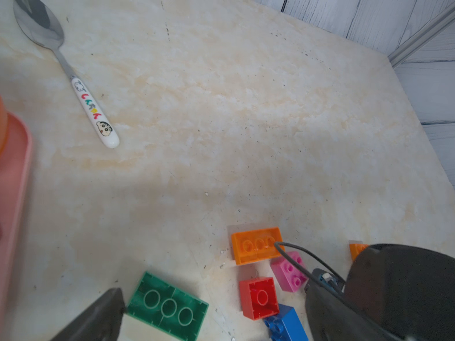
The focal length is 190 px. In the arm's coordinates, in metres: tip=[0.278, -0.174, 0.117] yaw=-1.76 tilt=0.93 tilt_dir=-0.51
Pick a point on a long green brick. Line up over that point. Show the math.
Long green brick: pixel (168, 307)
Spot straight below the gripper: (171, 284)
Gap right in the picture: about -0.001 m
Gap up in the picture: about -0.017 m
Picture right, in the arm's axes = (cos(yaw), sin(yaw)) = (cos(-1.76), sin(-1.76)) = (-0.188, -0.982)
Picture up, in the arm's axes = (-sin(yaw), cos(yaw)) = (0.982, -0.188)
Move = gap right * picture right + gap up * picture up = -0.001 * (-0.188, -0.982) + (-0.017) * (0.982, -0.188) = (-0.017, 0.004) m
New position = tip + move = (0.278, -0.174) + (-0.017, 0.004) = (0.261, -0.170) m
Length of the move = sqrt((-0.017)^2 + 0.004^2) = 0.017 m
Lined up before the move (within 0.02 m)? 0.017 < 0.02, so yes
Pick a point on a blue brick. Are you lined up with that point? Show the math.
Blue brick: pixel (287, 326)
Spot straight below the gripper: (171, 284)
Gap right in the picture: about 0.110 m
Gap up in the picture: about -0.035 m
Picture right, in the arm's axes = (cos(yaw), sin(yaw)) = (cos(-1.76), sin(-1.76)) = (-0.188, -0.982)
Picture up, in the arm's axes = (-sin(yaw), cos(yaw)) = (0.982, -0.188)
Move = gap right * picture right + gap up * picture up = 0.110 * (-0.188, -0.982) + (-0.035) * (0.982, -0.188) = (-0.055, -0.101) m
New position = tip + move = (0.278, -0.174) + (-0.055, -0.101) = (0.223, -0.275) m
Length of the move = sqrt((-0.055)^2 + (-0.101)^2) = 0.115 m
Lined up (within 0.02 m)? 0.115 >= 0.02, so no
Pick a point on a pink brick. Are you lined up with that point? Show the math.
Pink brick: pixel (288, 275)
Spot straight below the gripper: (171, 284)
Gap right in the picture: about 0.131 m
Gap up in the picture: about 0.006 m
Picture right, in the arm's axes = (cos(yaw), sin(yaw)) = (cos(-1.76), sin(-1.76)) = (-0.188, -0.982)
Picture up, in the arm's axes = (-sin(yaw), cos(yaw)) = (0.982, -0.188)
Move = gap right * picture right + gap up * picture up = 0.131 * (-0.188, -0.982) + 0.006 * (0.982, -0.188) = (-0.019, -0.130) m
New position = tip + move = (0.278, -0.174) + (-0.019, -0.130) = (0.259, -0.304) m
Length of the move = sqrt((-0.019)^2 + (-0.130)^2) = 0.131 m
Lined up (within 0.02 m)? 0.131 >= 0.02, so no
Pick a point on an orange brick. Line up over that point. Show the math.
Orange brick: pixel (255, 245)
Spot straight below the gripper: (171, 284)
Gap right in the picture: about 0.090 m
Gap up in the picture: about 0.035 m
Picture right, in the arm's axes = (cos(yaw), sin(yaw)) = (cos(-1.76), sin(-1.76)) = (-0.188, -0.982)
Picture up, in the arm's axes = (-sin(yaw), cos(yaw)) = (0.982, -0.188)
Move = gap right * picture right + gap up * picture up = 0.090 * (-0.188, -0.982) + 0.035 * (0.982, -0.188) = (0.017, -0.095) m
New position = tip + move = (0.278, -0.174) + (0.017, -0.095) = (0.295, -0.269) m
Length of the move = sqrt(0.017^2 + (-0.095)^2) = 0.097 m
Lined up before the move (within 0.02 m)? 0.097 >= 0.02, so no
